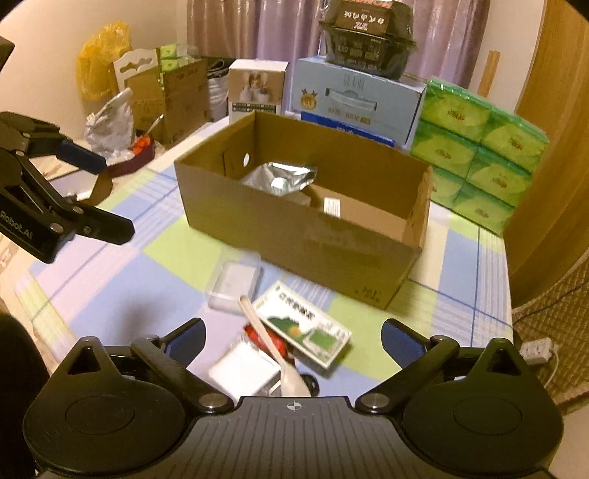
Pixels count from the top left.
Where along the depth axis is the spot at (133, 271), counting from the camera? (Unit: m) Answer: In this image, the depth of the spot at (133, 271) is roughly 0.363 meters.
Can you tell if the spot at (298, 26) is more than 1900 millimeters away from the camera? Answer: no
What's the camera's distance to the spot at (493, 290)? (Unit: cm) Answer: The camera is separated from the spot at (493, 290) by 39.4 centimeters.
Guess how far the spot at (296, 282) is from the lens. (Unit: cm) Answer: Looking through the camera, the spot at (296, 282) is about 38.4 centimeters away.
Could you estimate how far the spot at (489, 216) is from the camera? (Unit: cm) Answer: The estimated depth of the spot at (489, 216) from the camera is 47.4 centimeters.
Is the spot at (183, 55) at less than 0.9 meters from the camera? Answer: no
